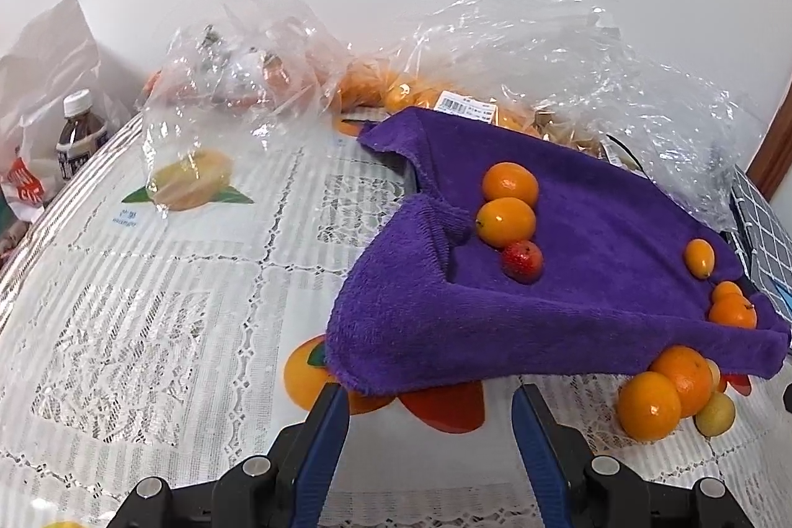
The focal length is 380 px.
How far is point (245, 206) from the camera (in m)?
0.20
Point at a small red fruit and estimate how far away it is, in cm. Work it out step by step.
Pixel: (521, 257)
Edge pixels: (521, 240), (521, 282)
Span in pixels = 282 - 240 = 42 px
Actual span ~ 2.3 cm
Depth = focal length * actual span / span in pixels = 380 * 2.3 / 42 = 20.8 cm
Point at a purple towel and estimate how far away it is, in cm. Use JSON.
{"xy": [428, 310], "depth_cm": 14.2}
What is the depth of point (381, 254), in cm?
15.5
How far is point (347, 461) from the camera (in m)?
0.12
